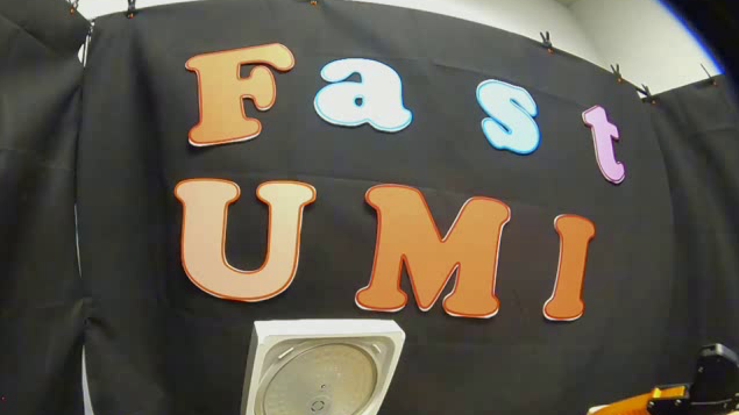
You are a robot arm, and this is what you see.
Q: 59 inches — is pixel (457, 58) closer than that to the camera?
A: Yes
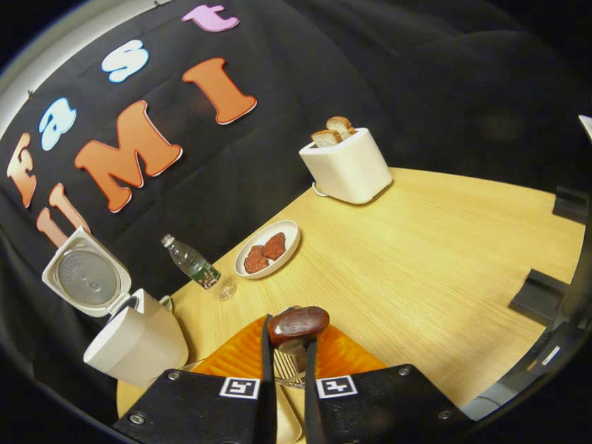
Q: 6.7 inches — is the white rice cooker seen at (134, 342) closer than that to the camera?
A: No
